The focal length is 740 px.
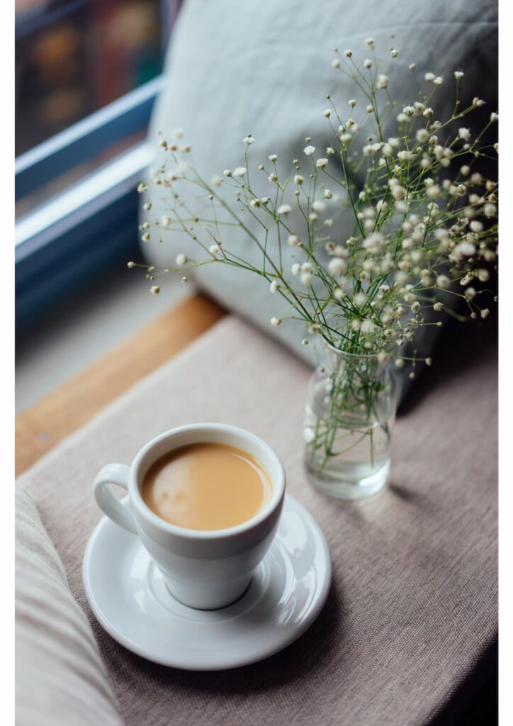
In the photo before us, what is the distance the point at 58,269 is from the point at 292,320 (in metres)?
0.57

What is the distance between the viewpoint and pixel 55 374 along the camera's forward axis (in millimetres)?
1218

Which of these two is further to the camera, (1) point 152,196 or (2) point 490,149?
(1) point 152,196

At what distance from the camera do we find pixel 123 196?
134 centimetres

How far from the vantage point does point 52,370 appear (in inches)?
48.3

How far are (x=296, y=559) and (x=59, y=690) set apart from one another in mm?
256

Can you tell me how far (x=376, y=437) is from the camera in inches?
30.2

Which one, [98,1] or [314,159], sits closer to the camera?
[314,159]

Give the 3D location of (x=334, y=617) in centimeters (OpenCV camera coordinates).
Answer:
(7, 23, 67)

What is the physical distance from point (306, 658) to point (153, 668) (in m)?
0.13

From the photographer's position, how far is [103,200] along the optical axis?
1328 mm

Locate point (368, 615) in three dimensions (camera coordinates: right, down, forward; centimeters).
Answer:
(10, 23, 67)

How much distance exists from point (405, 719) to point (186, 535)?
0.24m

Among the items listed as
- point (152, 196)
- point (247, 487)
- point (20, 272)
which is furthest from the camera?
point (20, 272)

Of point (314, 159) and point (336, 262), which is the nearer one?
point (336, 262)

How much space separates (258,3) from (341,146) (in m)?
0.24

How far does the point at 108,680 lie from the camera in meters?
0.59

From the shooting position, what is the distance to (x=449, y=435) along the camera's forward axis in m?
0.85

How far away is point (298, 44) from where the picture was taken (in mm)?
857

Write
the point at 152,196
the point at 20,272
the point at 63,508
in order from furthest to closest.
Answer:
the point at 20,272, the point at 152,196, the point at 63,508

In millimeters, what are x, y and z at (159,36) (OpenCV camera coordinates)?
(-192, -642, 1459)

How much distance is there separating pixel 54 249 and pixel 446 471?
772mm

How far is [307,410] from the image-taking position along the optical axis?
79 centimetres
